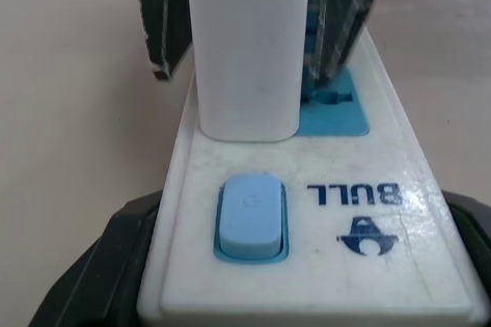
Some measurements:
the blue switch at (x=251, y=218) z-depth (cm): 7.2
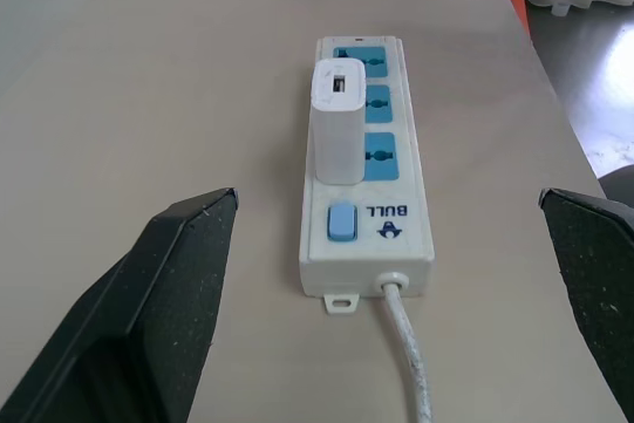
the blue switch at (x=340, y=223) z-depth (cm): 20.0
